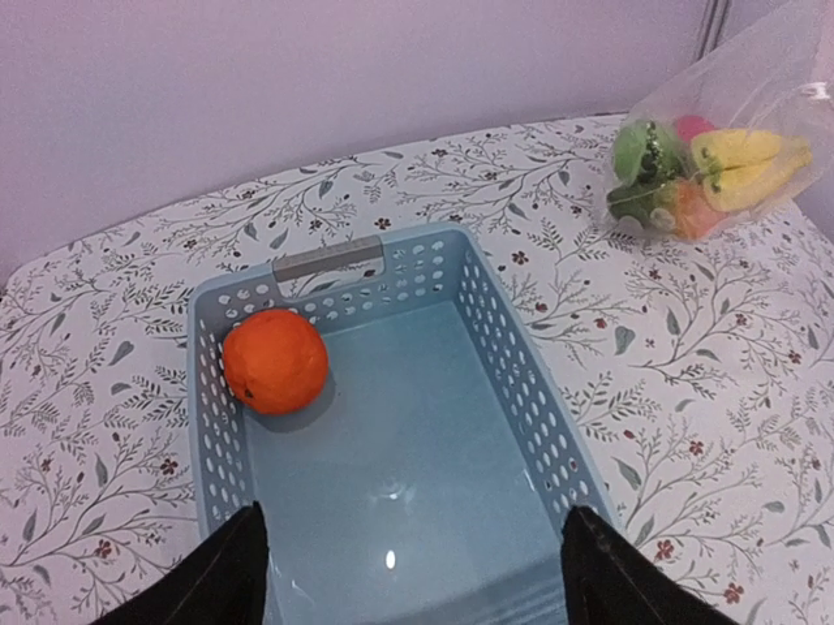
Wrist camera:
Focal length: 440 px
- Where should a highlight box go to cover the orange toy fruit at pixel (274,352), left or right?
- Left.
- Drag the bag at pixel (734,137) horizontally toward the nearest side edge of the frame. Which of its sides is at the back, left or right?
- Left.
